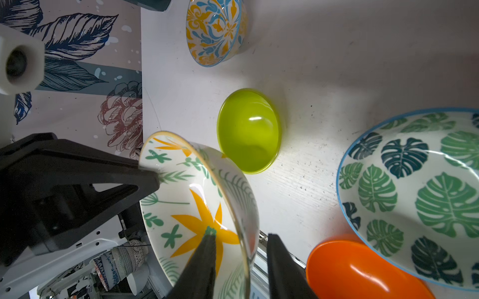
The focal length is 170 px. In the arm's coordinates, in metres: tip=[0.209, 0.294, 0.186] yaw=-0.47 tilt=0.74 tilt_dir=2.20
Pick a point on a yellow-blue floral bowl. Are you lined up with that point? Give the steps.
Yellow-blue floral bowl: pixel (215, 31)
Where the gripper would land if lowered straight down: (322, 172)
Gap right in the picture ≈ -0.186 m
Gap up in the picture ≈ 0.210 m
Picture right, in the arm's axes = (cos(yaw), sin(yaw)) = (cos(-0.47), sin(-0.47)) = (0.892, -0.453)
Picture up, in the arm's axes = (-sin(yaw), cos(yaw)) = (0.453, 0.892)
Move = gap right · picture right + gap up · picture up = -0.186 · (0.892, -0.453) + 0.210 · (0.453, 0.892) = (-0.071, 0.272) m
New position = tip + move = (0.209, 0.294) + (-0.071, 0.272) = (0.138, 0.566) m
Distance to move = √((-0.071)² + 0.272²) = 0.281 m
Lined up (within 0.02 m)? 0.281 ≥ 0.02, so no
